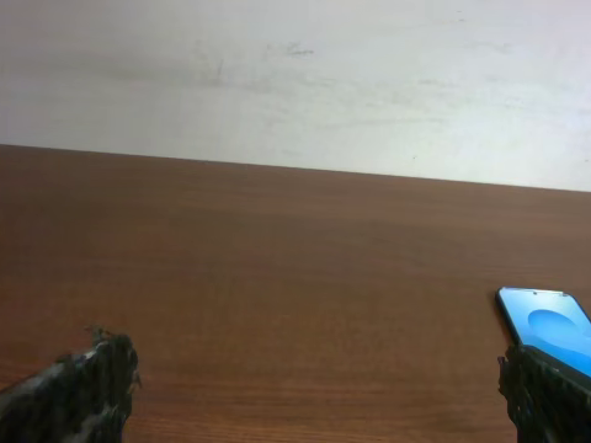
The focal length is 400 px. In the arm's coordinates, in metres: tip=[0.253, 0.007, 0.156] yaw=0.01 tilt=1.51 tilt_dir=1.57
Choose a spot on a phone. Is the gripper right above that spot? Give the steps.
Phone: at (549, 324)
Where the gripper would land: below the image
Offset right in the image: about 0.210 m
Offset up in the image: about 0.195 m
Image right, in the arm's axes = (cos(yaw), sin(yaw)) = (cos(0.01), sin(0.01)) = (1.000, 0.010)
Image up, in the arm's axes = (-sin(yaw), cos(yaw)) = (-0.010, 1.000)
Move = offset right * image right + offset up * image up = 0.210 * (1.000, 0.010) + 0.195 * (-0.010, 1.000) = (0.208, 0.197) m
New position = tip + move = (0.253, 0.007) + (0.208, 0.197) = (0.461, 0.204) m
Length of the move = sqrt(0.208^2 + 0.197^2) = 0.286 m
Lined up (within 0.02 m)? 0.286 >= 0.02, so no
